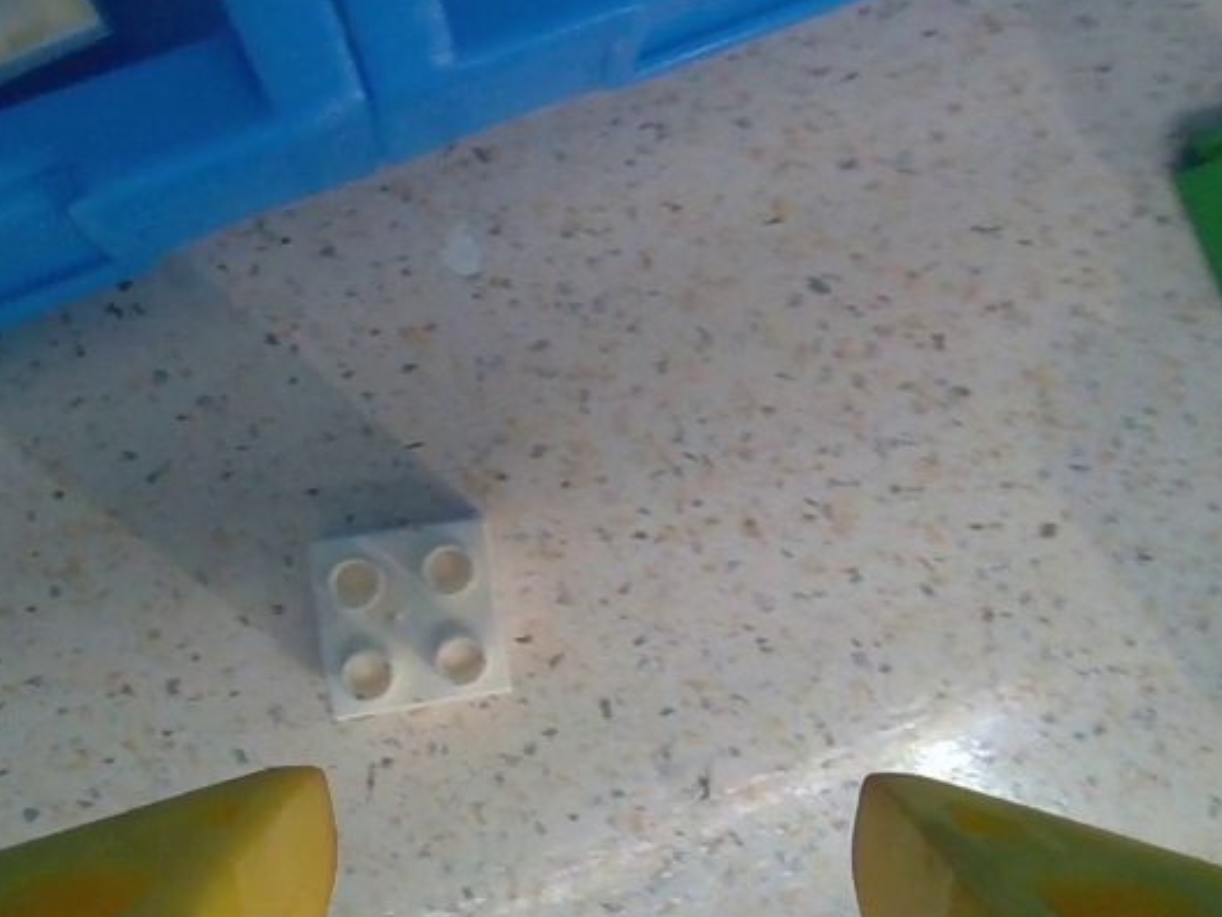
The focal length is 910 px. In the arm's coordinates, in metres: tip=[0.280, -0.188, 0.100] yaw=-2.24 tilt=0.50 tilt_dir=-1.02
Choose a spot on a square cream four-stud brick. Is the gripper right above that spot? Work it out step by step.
Square cream four-stud brick: at (410, 615)
Spot straight below the gripper: (513, 657)
Error right in the image ≈ -0.019 m
Error up in the image ≈ 0.012 m
Image right, in the arm's axes = (cos(yaw), sin(yaw)) = (cos(-2.24), sin(-2.24)) = (-0.620, -0.784)
Image up, in the arm's axes = (-sin(yaw), cos(yaw)) = (0.784, -0.620)
Move = error right × image right + error up × image up = -0.019 × (-0.620, -0.784) + 0.012 × (0.784, -0.620) = (0.021, 0.007) m
New position = tip + move = (0.280, -0.188) + (0.021, 0.007) = (0.301, -0.181) m
Distance to move = √(0.021² + 0.007²) = 0.022 m
Lined up (within 0.02 m)? 0.022 ≥ 0.02, so no
